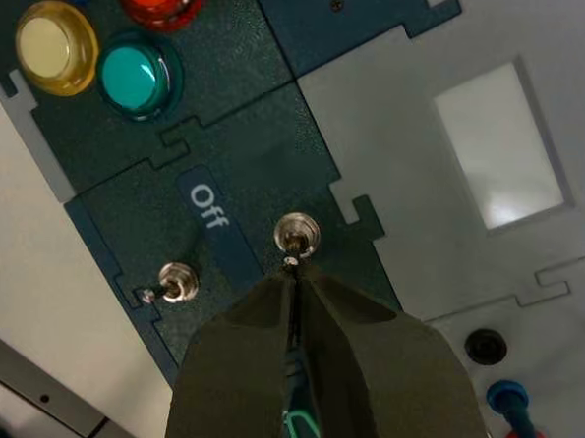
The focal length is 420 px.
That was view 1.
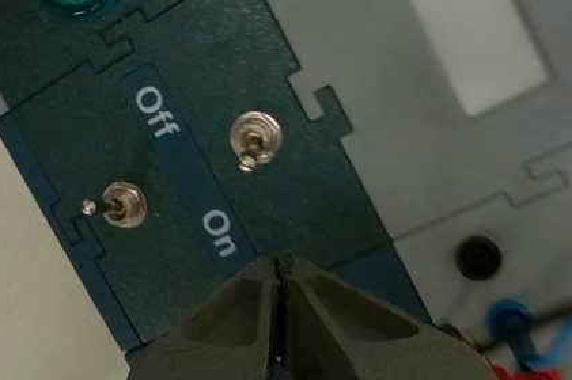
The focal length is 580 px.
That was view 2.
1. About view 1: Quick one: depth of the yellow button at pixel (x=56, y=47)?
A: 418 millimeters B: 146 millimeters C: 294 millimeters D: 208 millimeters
B
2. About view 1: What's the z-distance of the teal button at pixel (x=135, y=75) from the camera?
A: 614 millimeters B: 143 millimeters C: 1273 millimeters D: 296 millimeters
B
